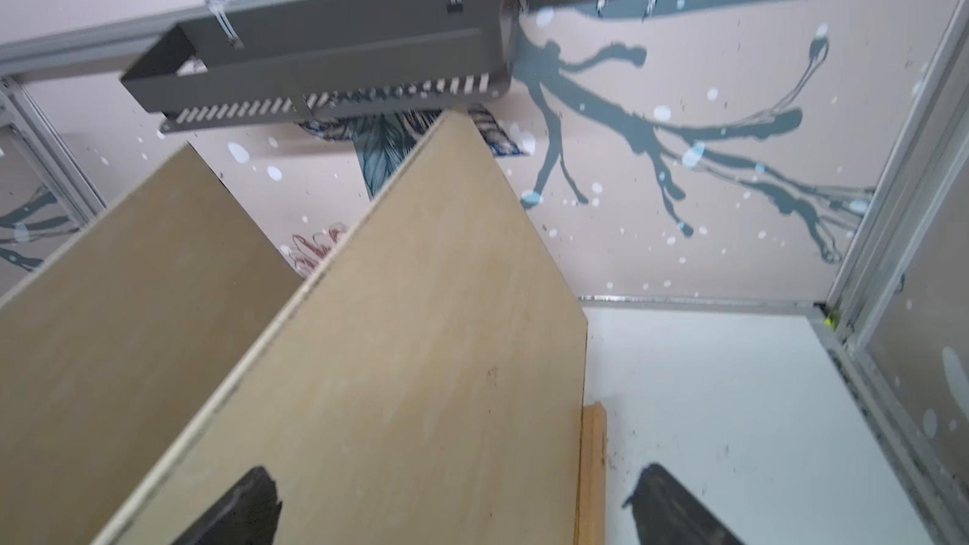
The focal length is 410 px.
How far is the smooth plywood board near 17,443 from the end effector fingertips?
24.6 cm

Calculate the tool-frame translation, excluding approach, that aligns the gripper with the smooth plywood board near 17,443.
21.8 cm to the left, then 8.2 cm down

